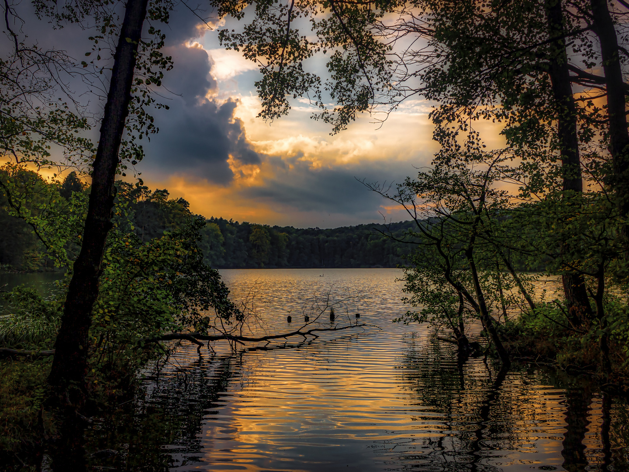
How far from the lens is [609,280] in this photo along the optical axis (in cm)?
1275

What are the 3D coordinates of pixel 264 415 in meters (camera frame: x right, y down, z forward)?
(-1.17, 4.23, 9.81)

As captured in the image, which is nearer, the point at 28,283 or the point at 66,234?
the point at 66,234

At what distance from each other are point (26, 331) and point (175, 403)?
806 cm

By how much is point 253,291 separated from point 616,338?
46071 mm

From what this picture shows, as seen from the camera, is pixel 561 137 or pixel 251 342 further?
pixel 251 342

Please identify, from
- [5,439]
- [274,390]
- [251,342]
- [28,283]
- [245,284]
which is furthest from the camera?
[245,284]

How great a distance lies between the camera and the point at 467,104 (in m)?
12.7

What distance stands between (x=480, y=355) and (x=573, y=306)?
5218 mm

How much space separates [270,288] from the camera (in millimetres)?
62440

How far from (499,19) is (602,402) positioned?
9.94m

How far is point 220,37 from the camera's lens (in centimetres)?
1188

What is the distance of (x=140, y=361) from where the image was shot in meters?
11.2

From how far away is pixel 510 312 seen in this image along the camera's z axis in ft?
86.4

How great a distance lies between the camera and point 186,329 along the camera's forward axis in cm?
1736

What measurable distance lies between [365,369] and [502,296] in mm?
6525

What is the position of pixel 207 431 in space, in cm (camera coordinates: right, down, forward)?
(-223, 406, 865)

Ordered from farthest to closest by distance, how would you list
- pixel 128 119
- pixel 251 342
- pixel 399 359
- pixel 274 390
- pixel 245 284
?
pixel 245 284 > pixel 251 342 > pixel 399 359 > pixel 274 390 > pixel 128 119

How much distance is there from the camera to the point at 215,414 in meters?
9.86

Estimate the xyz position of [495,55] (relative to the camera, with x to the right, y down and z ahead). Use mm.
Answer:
(4445, -4408, 10122)

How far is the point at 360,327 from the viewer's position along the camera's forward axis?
26955 mm

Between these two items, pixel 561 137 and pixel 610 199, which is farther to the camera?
pixel 561 137

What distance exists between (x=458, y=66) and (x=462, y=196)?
624cm
